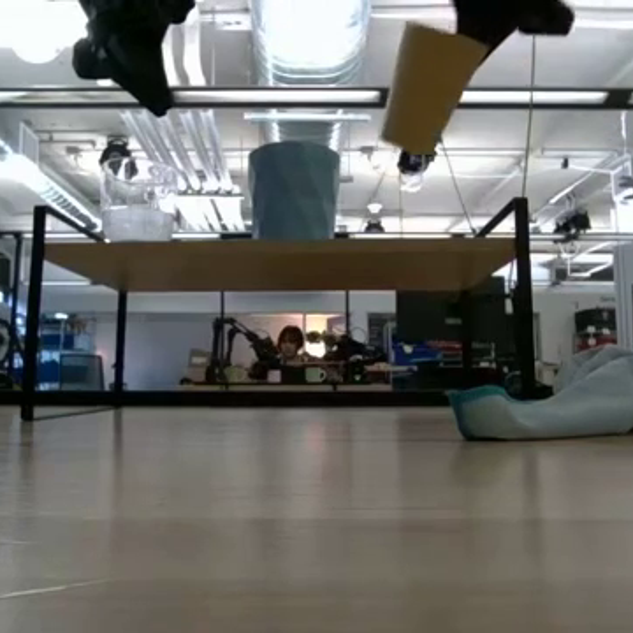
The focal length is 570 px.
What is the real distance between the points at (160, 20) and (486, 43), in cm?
30.8
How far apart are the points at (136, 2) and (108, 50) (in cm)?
6.8
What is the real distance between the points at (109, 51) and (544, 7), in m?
0.433
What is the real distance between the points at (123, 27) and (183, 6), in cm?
10.2
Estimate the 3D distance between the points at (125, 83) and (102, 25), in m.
0.059
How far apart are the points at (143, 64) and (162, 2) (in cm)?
8.3
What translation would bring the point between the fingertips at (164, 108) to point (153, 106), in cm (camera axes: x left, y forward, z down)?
1.1, 0.1, -0.2
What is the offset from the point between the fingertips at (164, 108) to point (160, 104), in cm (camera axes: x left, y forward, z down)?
0.1, -1.2, 0.1
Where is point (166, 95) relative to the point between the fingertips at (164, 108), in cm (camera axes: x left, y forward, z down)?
-0.4, -1.1, -0.8
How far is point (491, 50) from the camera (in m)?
0.553
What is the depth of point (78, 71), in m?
0.605
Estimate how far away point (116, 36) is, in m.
0.512
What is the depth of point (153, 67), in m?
0.543
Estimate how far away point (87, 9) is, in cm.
53.1
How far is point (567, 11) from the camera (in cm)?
55.9
